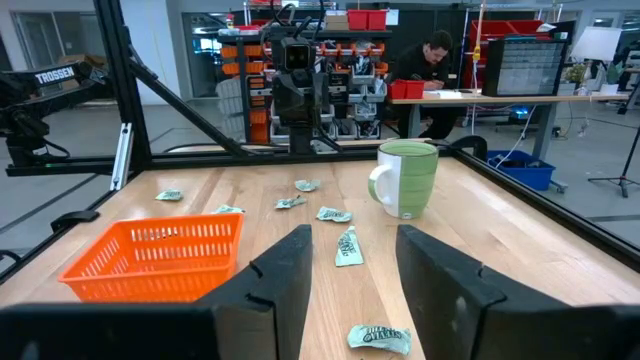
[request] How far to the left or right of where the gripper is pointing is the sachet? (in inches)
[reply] To be in line with the sachet, the fingertips should slide 1.5 inches to the right.
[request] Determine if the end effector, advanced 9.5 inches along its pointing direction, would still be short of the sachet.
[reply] No
